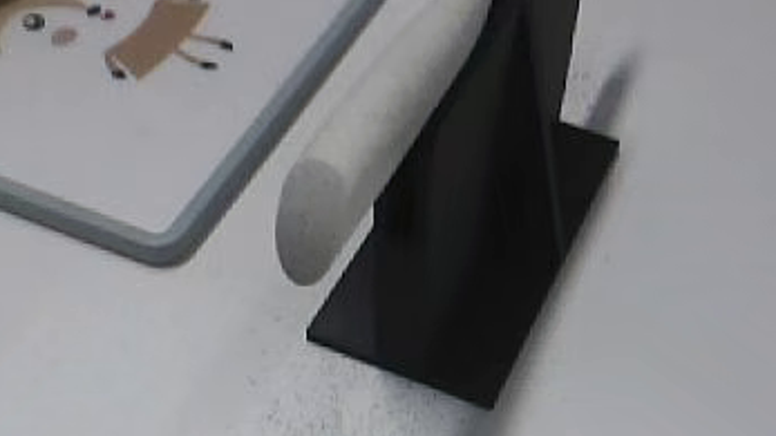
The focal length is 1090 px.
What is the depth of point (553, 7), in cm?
40.1
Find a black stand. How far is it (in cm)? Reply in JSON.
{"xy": [437, 300], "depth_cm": 39.0}
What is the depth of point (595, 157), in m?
0.488
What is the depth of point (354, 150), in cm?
27.5
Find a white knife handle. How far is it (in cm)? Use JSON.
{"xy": [356, 148], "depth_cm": 27.6}
